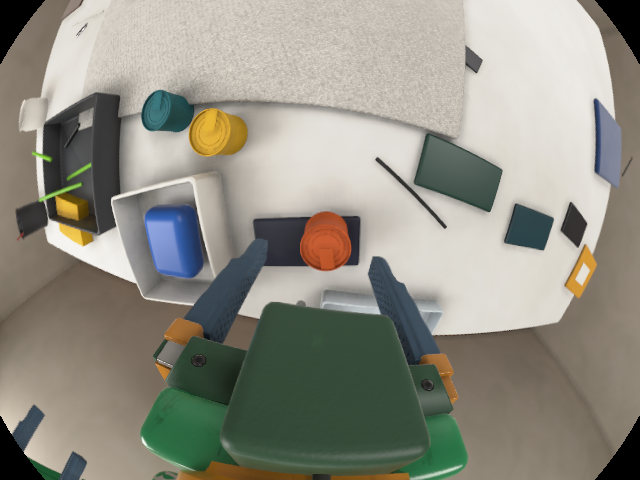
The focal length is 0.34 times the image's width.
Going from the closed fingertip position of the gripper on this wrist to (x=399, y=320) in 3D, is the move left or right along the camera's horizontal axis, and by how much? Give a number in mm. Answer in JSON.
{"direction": "right", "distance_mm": 39}

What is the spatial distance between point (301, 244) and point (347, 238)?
4.4 centimetres

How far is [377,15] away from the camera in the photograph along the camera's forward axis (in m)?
0.15

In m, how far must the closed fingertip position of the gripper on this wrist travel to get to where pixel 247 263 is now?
0.06

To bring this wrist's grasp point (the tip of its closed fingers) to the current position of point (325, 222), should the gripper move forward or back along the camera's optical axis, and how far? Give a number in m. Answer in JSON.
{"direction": "forward", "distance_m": 0.042}

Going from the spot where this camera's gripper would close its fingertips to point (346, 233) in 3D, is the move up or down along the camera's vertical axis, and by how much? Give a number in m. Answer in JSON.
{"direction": "up", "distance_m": 0.020}

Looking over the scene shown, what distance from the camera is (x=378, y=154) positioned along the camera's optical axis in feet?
0.75

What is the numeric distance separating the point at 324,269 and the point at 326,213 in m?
0.06

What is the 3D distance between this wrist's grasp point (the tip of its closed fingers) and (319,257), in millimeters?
51

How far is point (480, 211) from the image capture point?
0.804ft

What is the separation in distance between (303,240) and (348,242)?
0.04m

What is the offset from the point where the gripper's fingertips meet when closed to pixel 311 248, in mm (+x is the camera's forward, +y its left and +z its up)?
(47, 8, 5)

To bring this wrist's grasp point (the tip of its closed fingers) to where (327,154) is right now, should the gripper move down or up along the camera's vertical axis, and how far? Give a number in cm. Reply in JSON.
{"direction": "up", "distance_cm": 10.9}

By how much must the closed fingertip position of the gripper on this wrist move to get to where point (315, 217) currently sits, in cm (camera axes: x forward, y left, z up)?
(7.0, 0.4, 3.8)

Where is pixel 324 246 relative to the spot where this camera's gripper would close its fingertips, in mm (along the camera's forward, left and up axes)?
(46, -5, 7)

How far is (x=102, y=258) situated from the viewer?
0.31 meters

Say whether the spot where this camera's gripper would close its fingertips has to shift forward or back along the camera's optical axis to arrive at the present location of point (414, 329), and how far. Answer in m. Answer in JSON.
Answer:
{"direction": "back", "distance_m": 0.079}

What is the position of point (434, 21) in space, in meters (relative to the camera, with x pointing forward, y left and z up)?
(0.145, -0.140, 0.267)

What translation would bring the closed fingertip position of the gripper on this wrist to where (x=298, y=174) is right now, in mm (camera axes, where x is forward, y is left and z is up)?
(73, 24, 88)

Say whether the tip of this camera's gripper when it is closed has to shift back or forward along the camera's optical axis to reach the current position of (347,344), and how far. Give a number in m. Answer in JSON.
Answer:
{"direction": "back", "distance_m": 0.129}
